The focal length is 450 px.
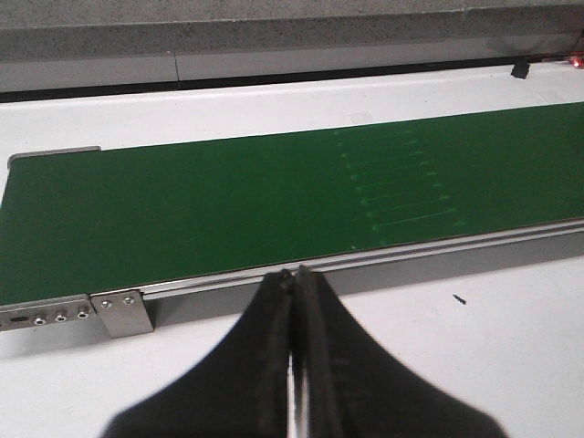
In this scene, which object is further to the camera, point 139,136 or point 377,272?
point 139,136

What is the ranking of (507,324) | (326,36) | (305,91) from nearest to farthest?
(507,324), (326,36), (305,91)

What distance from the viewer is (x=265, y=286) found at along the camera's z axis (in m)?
0.109

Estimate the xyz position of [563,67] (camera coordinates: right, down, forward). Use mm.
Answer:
(407, -196, 678)

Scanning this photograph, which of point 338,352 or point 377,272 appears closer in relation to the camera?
point 338,352

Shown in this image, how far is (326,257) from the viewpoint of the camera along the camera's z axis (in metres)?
0.356

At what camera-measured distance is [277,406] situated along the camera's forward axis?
0.065 metres

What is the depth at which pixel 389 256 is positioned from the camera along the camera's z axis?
0.372 meters

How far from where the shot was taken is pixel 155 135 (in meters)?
0.530

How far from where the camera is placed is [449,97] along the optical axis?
2.012 feet

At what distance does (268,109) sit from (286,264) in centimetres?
28.1

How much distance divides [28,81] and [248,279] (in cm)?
39.8

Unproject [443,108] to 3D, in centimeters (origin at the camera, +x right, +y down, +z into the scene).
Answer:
(20.1, -12.0, 59.8)

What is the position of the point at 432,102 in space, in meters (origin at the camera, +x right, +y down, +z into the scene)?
(0.188, -0.129, 0.604)

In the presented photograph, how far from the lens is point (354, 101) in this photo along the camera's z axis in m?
0.595

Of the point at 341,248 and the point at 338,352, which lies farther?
the point at 341,248

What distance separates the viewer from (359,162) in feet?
1.388

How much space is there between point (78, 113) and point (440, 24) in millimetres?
466

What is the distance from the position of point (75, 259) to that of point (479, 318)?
0.342 m

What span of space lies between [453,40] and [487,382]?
45.6 centimetres

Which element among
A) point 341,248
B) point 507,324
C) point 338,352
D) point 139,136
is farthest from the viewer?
point 139,136

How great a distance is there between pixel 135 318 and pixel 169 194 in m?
0.104

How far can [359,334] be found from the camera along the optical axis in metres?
0.084
